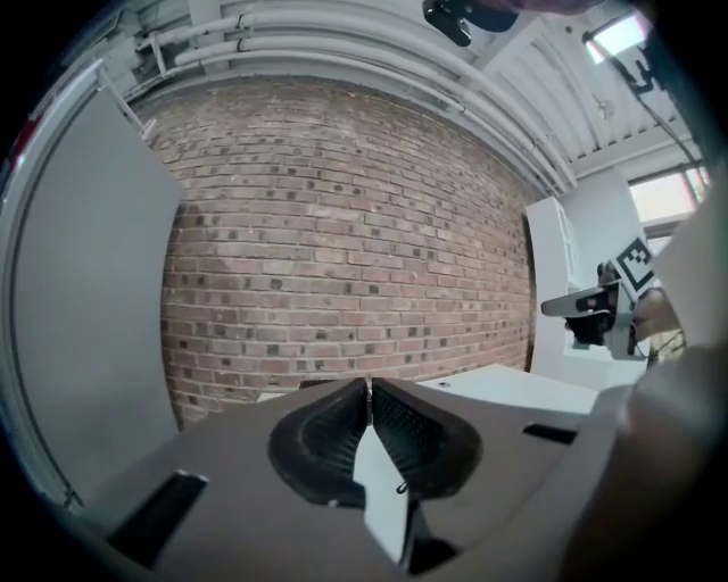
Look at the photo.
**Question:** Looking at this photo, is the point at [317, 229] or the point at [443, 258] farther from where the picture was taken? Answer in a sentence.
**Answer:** I'd go with the point at [443, 258].

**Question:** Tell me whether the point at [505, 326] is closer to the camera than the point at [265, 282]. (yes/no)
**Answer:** No

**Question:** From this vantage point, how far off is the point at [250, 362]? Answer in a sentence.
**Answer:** The point at [250, 362] sits about 20.5 inches away.

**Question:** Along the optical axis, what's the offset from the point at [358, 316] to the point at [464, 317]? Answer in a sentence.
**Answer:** Depth difference is 6.3 inches.

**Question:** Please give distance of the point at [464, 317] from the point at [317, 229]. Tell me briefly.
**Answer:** Somewhere around 31.8 inches.

